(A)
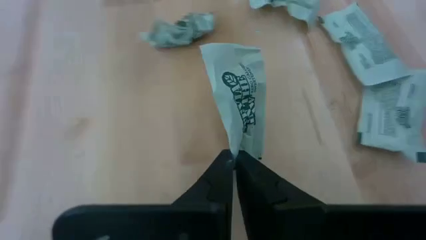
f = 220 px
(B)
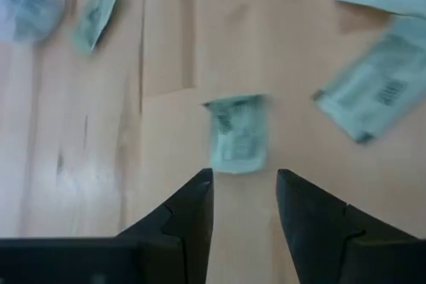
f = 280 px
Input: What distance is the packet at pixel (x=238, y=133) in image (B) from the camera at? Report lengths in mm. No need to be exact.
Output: The camera is 157 millimetres from the packet at pixel (x=238, y=133) in image (B).
